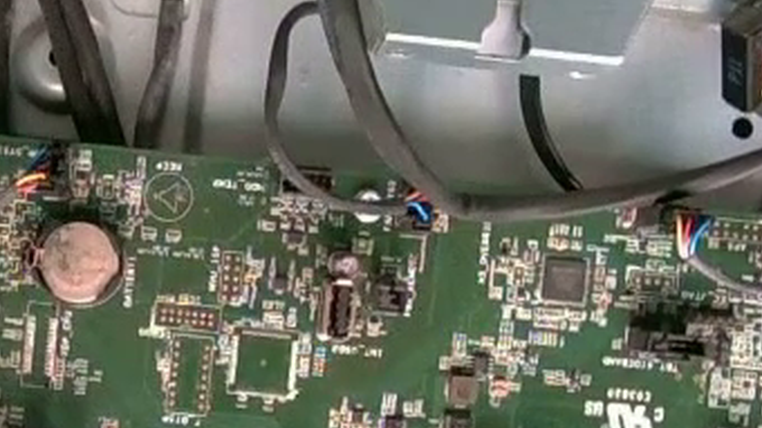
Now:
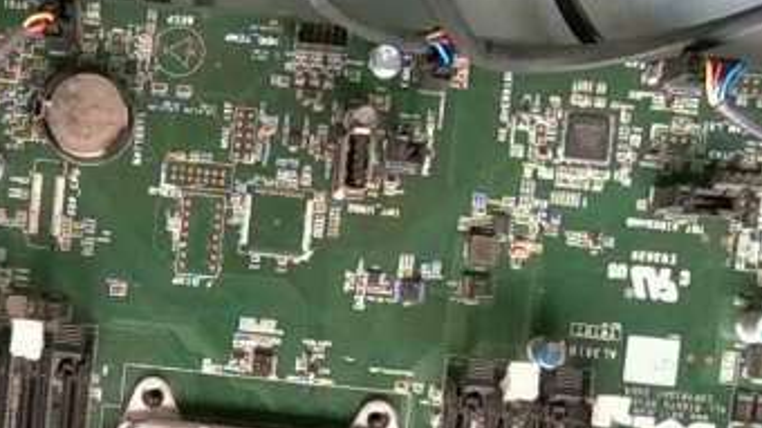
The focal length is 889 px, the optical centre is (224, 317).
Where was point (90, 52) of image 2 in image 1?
[82, 198]
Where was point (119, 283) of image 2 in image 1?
[111, 421]
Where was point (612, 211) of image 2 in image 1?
[589, 351]
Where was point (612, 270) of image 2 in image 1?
[589, 407]
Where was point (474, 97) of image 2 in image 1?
[454, 241]
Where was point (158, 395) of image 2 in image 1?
out of view
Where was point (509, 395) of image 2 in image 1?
out of view
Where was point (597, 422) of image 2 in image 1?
out of view
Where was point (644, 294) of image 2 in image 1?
out of view
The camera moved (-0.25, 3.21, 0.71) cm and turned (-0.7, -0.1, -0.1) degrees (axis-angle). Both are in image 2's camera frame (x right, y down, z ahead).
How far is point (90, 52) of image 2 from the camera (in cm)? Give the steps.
Same point in image 1: (82, 198)
Lens distortion: small
Without the rotation = (82, 198) rotated by (0.7, 0.1, 0.1) degrees = (84, 187)
Shift in y = 187 - 52 = 135 px
Pixels from centre = 187 - 317 = -130 px
Depth = (focal length · move down - pixels from centre · move ahead) / shift = (889 · 3.21 - (-130) · 0.71) / 135 = (2853.69 - (-92.3)) / 135 = 2945.99 / 135 = 21.8 cm
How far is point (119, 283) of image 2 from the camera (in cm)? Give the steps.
Same point in image 1: (111, 421)
Lens distortion: small
Without the rotation = (111, 421) rotated by (0.7, 0.1, 0.1) degrees = (113, 410)
Shift in y = 410 - 283 = 127 px
Pixels from centre = 410 - 317 = 93 px
Depth = (focal length · move down - pixels from centre · move ahead) / shift = (889 · 3.21 - 93 · 0.71) / 127 = (2853.69 - 66.03) / 127 = 2787.66 / 127 = 22.0 cm
